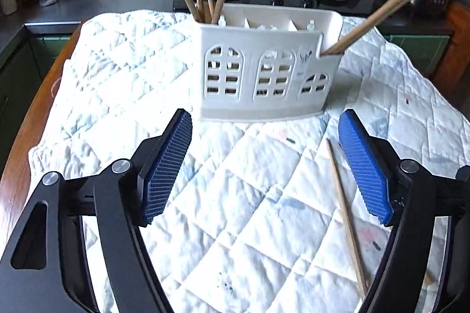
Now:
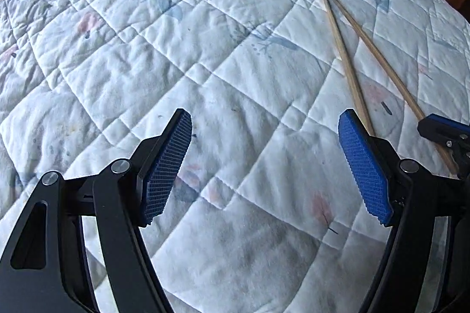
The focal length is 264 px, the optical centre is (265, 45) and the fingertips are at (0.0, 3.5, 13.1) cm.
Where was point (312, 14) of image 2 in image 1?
[317, 166]
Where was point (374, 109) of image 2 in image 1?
[365, 250]
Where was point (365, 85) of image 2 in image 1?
[360, 230]
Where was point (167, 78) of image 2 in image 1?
[203, 245]
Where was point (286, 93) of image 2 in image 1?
[295, 249]
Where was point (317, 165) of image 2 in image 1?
[319, 298]
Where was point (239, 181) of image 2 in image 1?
[264, 312]
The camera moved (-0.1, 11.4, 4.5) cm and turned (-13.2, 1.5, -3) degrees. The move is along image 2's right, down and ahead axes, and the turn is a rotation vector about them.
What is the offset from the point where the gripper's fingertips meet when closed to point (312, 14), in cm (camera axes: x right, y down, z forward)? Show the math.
Same point in image 1: (317, 166)
Lens distortion: too large to triangulate
Estimated depth ≈ 28.0 cm
Right of the camera = (x − centre x) × depth ÷ focal length = (312 − 265) × 28.0 ÷ 264 = 5.0 cm
Down from the camera = (y − centre y) × depth ÷ focal length = (14 − 45) × 28.0 ÷ 264 = -3.3 cm
From the fingertips = (right, down, depth) − fingertips = (5.0, -3.3, 28.0) − (0.0, 3.5, 13.1) = (5.0, -6.8, 14.9) cm
Between the fingers? no
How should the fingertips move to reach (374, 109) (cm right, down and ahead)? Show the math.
Same point in image 1: (365, 250)
Lens distortion: too large to triangulate
Estimated depth ≈ 20.1 cm
Right of the camera ≈ 9.0 cm
Down from the camera ≈ 5.3 cm
From the fingertips = (right, down, depth) − fingertips = (9.0, 5.3, 20.1) − (0.0, 3.5, 13.1) = (9.0, 1.8, 7.0) cm
Between the fingers? no
